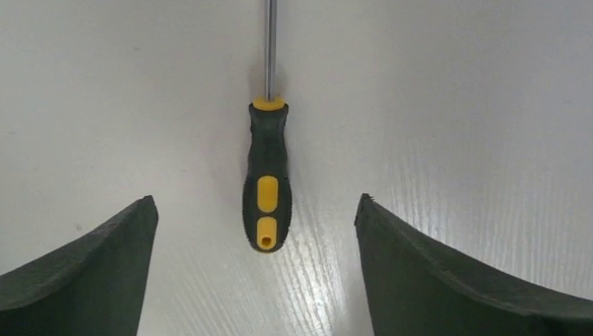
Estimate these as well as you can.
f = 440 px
Please tell me the depth of the spot at (97, 334) as seen from the camera. Reply in plain English. Estimated at 3.6 inches.
For the spot at (543, 296) and the spot at (388, 310), whose distance to the camera is larger? Reply in plain English. The spot at (388, 310) is the more distant one.
How far do you reckon the spot at (453, 324) is from the spot at (275, 283)? Reply in plain English. Close to 8.4 inches.
which one is more distant the spot at (453, 324) or the spot at (482, 257)
Reply in plain English. The more distant is the spot at (482, 257).
How far is it from the spot at (482, 257) over to the spot at (97, 334)? Reply in plain English. It comes to 9.3 inches.
I need to know if the spot at (320, 291) is closer than 20 inches to the camera. Yes or no? Yes
How far apart are the spot at (543, 296) and the spot at (388, 310) in real space, point to point? Reply in plain English. Looks like 1.8 inches.
